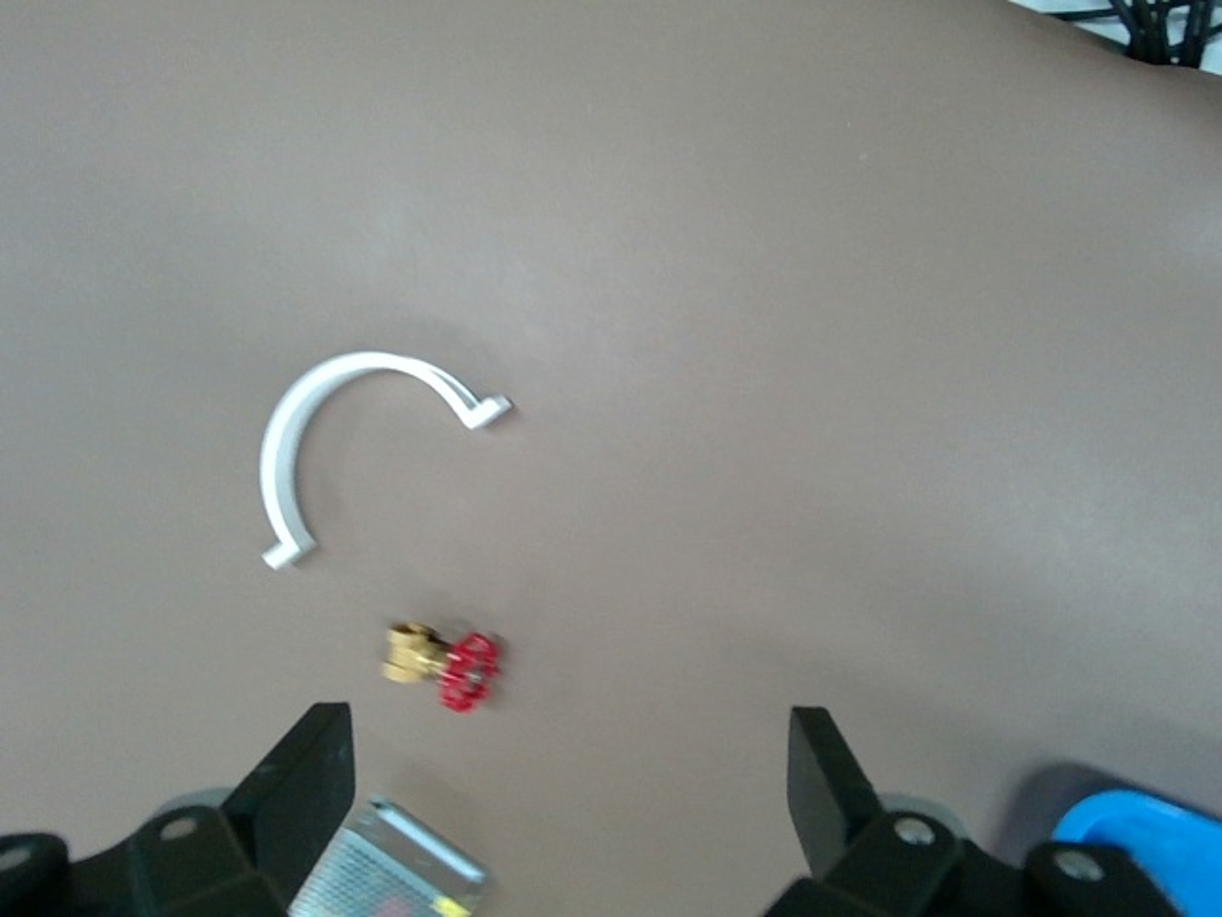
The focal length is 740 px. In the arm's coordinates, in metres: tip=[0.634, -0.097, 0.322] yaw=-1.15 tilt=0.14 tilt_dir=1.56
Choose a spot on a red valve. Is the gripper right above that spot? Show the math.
Red valve: at (464, 682)
Spot straight below the gripper: (666, 545)
Error right in the picture ≈ -0.128 m
Error up in the picture ≈ -0.084 m
Picture right, in the arm's axes = (cos(yaw), sin(yaw)) = (cos(-1.15), sin(-1.15)) = (0.408, -0.913)
Picture up, in the arm's axes = (-sin(yaw), cos(yaw)) = (0.913, 0.408)
Move = error right × picture right + error up × picture up = -0.128 × (0.408, -0.913) + (-0.084) × (0.913, 0.408) = (-0.129, 0.083) m
New position = tip + move = (0.634, -0.097) + (-0.129, 0.083) = (0.505, -0.014) m
Length of the move = √((-0.129)² + 0.083²) = 0.153 m
Lined up (within 0.02 m)? 0.153 ≥ 0.02, so no
